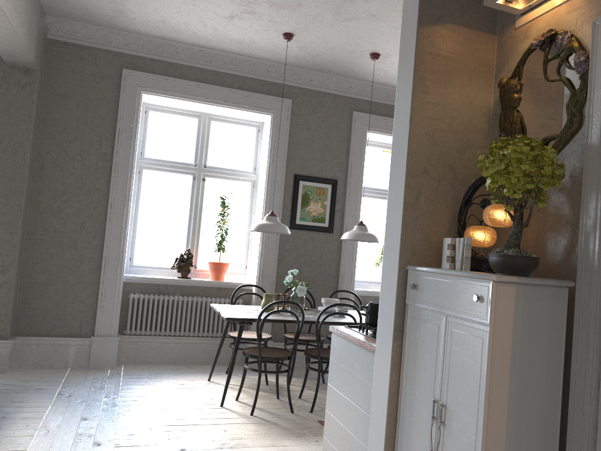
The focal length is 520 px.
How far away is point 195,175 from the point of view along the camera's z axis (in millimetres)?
5831

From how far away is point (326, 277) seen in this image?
5.92 m

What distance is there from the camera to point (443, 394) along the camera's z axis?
208cm

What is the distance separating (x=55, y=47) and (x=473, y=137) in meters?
4.32

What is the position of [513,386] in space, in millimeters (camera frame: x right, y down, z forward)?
(684, 579, 1868)

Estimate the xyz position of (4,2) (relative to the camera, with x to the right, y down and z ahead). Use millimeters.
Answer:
(-2170, -1517, 3541)

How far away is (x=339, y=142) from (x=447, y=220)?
3.60 metres

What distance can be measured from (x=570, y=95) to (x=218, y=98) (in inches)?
160

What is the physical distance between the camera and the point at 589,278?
1907 mm

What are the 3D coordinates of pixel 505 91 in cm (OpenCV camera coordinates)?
(87, -64, 248)

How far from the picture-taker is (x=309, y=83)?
5.87 meters

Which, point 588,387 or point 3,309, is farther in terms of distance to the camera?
point 3,309

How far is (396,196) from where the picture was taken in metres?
2.54

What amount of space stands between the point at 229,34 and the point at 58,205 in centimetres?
232

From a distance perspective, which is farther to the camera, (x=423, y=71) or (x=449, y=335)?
(x=423, y=71)

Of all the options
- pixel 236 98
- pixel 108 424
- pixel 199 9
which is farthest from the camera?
pixel 236 98

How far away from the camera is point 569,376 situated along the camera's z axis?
6.63ft

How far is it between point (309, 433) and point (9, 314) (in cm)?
296

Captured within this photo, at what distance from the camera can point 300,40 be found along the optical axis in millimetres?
4954

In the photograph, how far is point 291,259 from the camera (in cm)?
578

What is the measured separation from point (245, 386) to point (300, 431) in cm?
123

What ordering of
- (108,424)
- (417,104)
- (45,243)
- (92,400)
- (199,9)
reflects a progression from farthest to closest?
(45,243)
(199,9)
(92,400)
(108,424)
(417,104)

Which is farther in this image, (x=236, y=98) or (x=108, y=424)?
(x=236, y=98)
